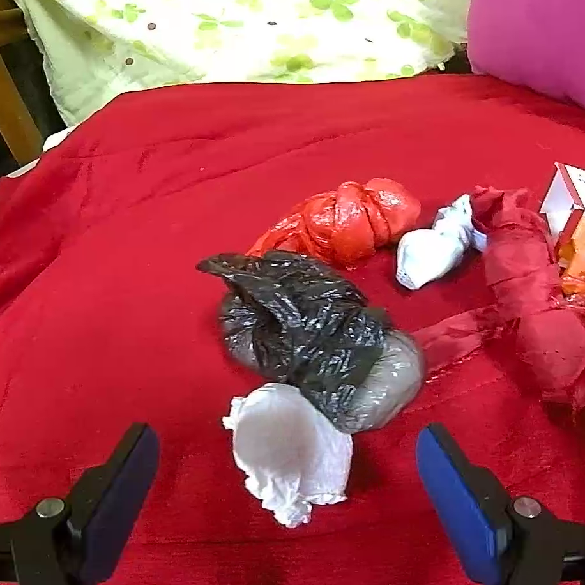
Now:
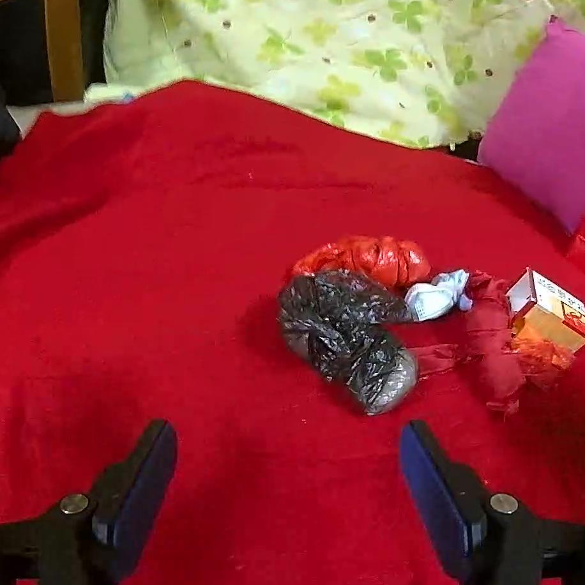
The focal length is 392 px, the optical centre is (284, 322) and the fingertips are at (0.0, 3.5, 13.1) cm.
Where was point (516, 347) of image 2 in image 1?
[571, 291]
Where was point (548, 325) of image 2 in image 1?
out of view
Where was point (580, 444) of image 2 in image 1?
out of view
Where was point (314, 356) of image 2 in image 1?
[268, 361]
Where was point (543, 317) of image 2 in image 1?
out of view
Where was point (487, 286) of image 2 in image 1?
[501, 206]
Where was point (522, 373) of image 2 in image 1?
out of view
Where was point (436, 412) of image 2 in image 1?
[461, 428]
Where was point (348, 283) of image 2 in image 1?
[303, 261]
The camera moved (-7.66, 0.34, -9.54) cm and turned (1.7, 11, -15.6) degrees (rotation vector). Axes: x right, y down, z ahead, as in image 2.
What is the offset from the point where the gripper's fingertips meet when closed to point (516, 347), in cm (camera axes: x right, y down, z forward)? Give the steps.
In image 1: (571, 291)
Lens distortion: large, but it has little effect on this depth
With the camera's turn undone = (571, 291) rotated by (-1.7, -11, 15.6) degrees = (466, 366)
Parallax in x = 466 − 516 = -50 px
Pixels from centre = 466 − 284 = 182 px
Depth = (focal length × move right − pixels from centre × move ahead) / parallax = (392 × (-7.66) − 182 × (-9.54)) / (-50) = (-3002.72 − (-1736.28)) / (-50) = -1266.44 / (-50) = 25.3 cm
Right of the camera ≈ 17.2 cm
Down from the camera ≈ 1.8 cm
Offset = (right, down, depth) − fingertips = (17.2, 1.8, 25.3) − (0.0, 3.5, 13.1) = (17.2, -1.7, 12.2) cm
Would the fingertips close on that exact spot? no
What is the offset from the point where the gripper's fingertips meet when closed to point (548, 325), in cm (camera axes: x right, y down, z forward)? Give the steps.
In image 1: out of view, so can't triangulate
Depth ≈ 27.4 cm
Right of the camera ≈ 22.2 cm
Down from the camera ≈ 0.2 cm
Offset = (right, down, depth) − fingertips = (22.2, 0.2, 27.4) − (0.0, 3.5, 13.1) = (22.2, -3.3, 14.3) cm
Would the fingertips close on that exact spot? no
